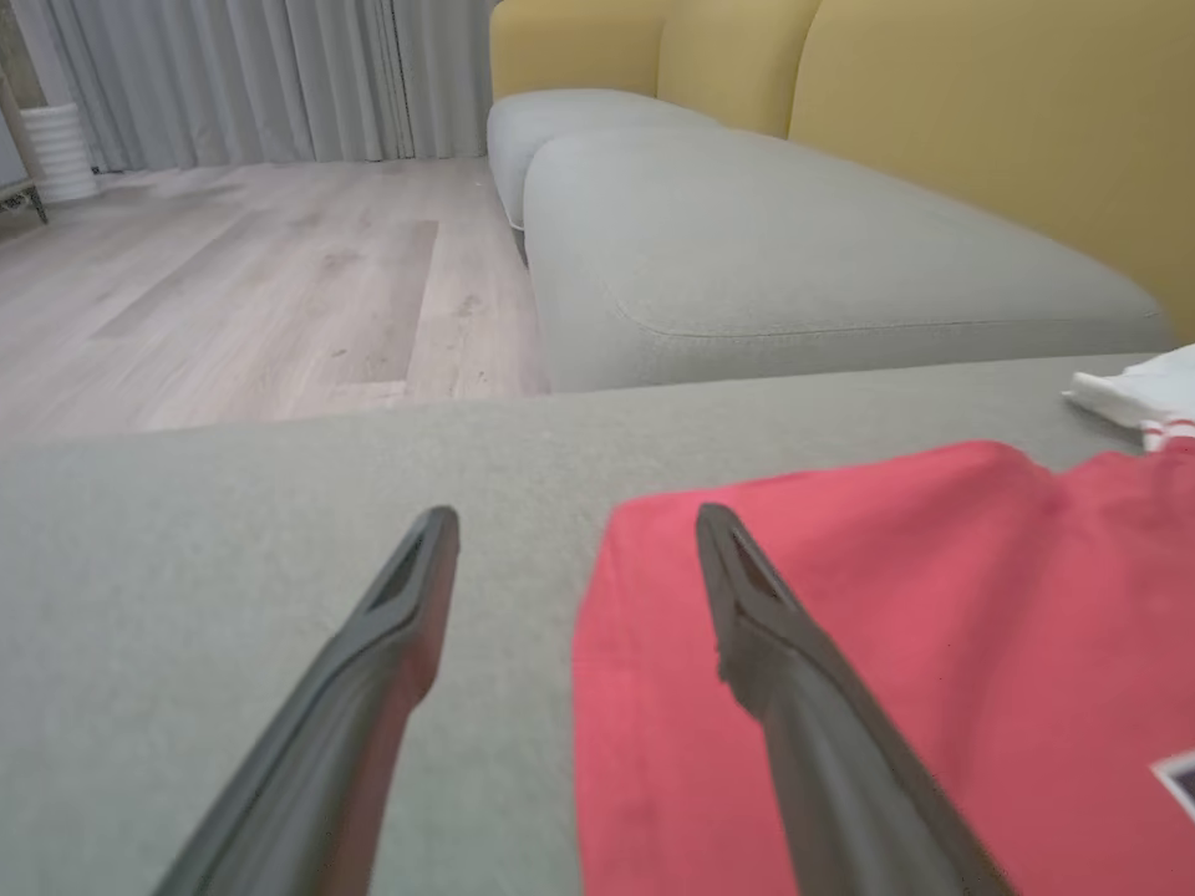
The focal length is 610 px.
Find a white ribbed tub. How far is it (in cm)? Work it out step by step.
Position in the image: (59, 151)
Opposite edges: (49, 106), (71, 199)
Span in pixels = √((71 − 49)² + (199 − 106)²) = 96 px
Actual span ≈ 33.9 cm
Distance = focal length × actual span ÷ span in pixels = 610 × 33.9 ÷ 96 = 215.4 cm
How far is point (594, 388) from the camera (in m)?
0.550
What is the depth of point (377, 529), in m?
0.228
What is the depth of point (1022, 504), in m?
0.205
